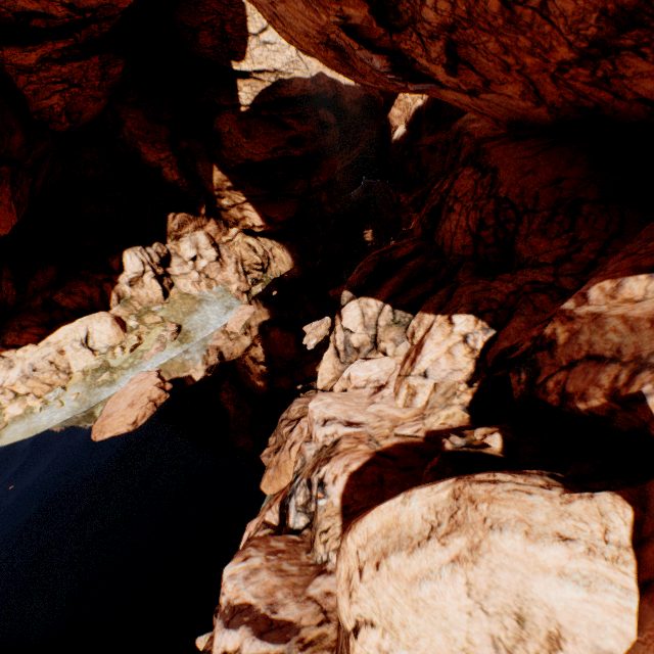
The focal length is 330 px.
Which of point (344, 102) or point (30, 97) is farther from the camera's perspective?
point (344, 102)

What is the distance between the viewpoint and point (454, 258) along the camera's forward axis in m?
10.5

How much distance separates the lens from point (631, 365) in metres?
3.58

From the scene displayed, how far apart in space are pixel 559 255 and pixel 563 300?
5.25ft

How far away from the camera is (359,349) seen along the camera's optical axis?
12180 millimetres

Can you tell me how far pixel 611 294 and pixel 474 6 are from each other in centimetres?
641

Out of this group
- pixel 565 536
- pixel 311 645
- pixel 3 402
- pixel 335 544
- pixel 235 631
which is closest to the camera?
pixel 565 536

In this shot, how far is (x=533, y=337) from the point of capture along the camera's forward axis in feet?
21.4

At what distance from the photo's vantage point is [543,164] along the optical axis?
30.1 ft

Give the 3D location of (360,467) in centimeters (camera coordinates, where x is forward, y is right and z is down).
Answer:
(655, 67, 281)

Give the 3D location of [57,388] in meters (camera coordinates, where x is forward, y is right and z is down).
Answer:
(20.95, -17.25, 3.96)

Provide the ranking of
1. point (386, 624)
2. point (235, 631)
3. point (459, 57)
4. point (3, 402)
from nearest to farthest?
point (386, 624) → point (235, 631) → point (459, 57) → point (3, 402)

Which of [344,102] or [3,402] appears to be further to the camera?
[344,102]

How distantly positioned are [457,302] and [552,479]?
20.8 feet

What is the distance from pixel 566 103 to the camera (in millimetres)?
8266

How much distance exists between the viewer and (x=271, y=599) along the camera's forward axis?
505cm

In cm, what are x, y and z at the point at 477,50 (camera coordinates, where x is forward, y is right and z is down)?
(792, 365, -669)

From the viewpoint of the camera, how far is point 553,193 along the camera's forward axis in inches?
334

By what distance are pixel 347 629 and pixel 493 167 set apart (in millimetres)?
11601

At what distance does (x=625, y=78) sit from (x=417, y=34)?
5237 millimetres

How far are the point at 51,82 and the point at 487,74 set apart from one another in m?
23.6

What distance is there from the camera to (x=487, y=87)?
9.87 metres

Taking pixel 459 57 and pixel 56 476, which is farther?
pixel 56 476
